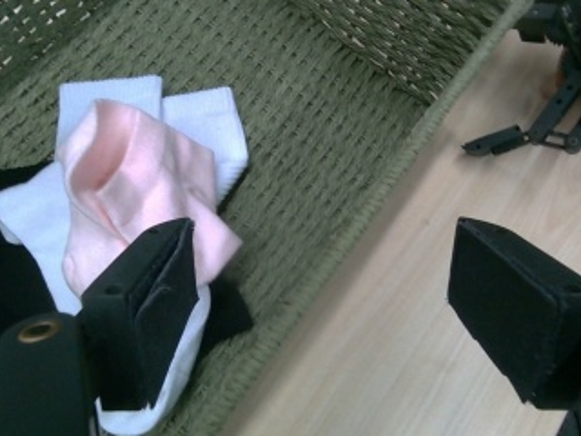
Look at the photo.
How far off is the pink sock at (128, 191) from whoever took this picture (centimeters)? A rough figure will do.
Around 21 cm

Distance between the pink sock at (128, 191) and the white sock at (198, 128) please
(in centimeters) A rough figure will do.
Around 8 cm

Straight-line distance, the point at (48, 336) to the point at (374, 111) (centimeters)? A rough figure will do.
Around 28 cm

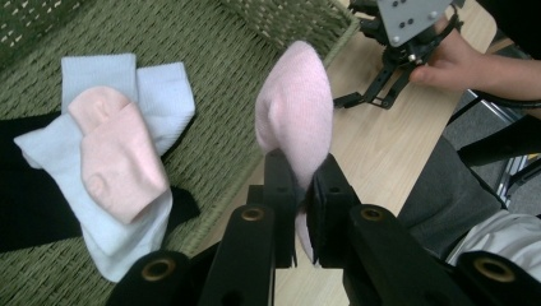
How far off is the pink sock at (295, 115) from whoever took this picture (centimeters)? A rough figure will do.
Around 10 cm

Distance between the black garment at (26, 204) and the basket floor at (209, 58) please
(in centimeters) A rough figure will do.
Around 23 cm

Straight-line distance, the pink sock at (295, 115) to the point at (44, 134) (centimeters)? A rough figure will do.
Around 26 cm

